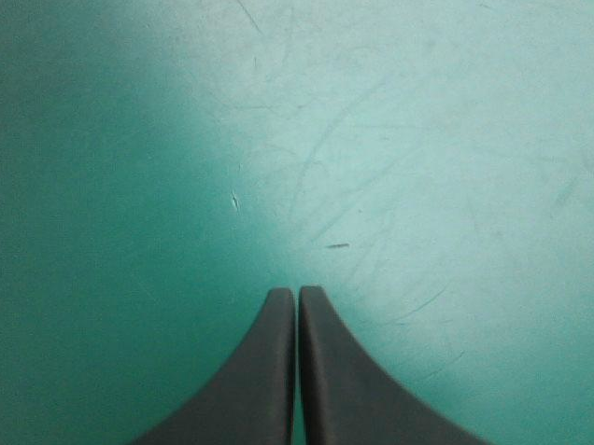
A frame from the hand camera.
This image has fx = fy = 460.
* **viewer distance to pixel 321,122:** 217 millimeters
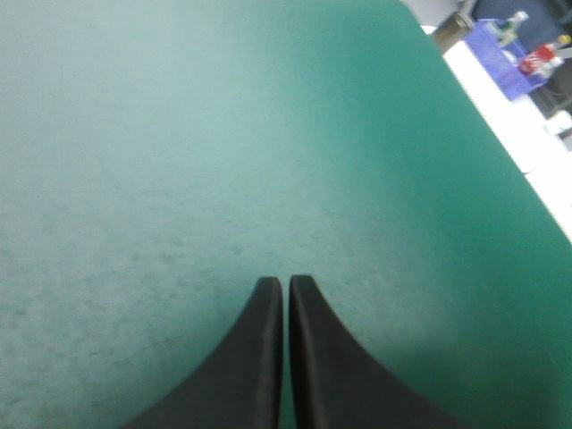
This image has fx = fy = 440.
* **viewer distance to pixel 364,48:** 674 millimeters
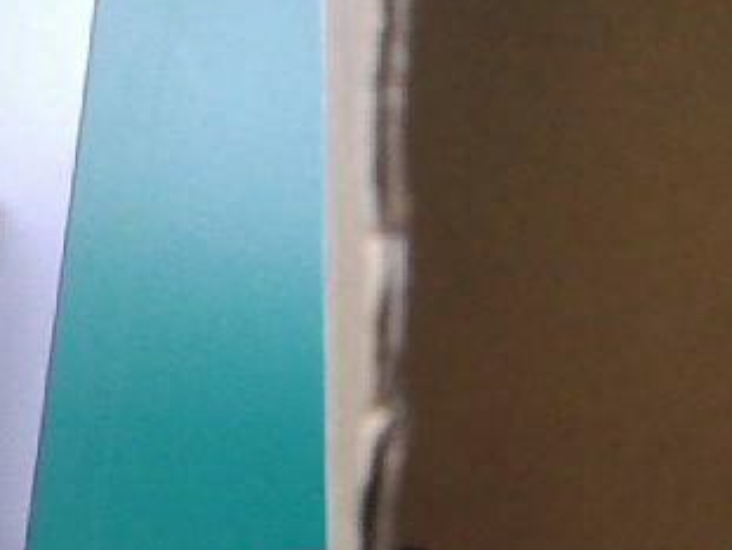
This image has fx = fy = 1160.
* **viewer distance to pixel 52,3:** 1973 millimeters
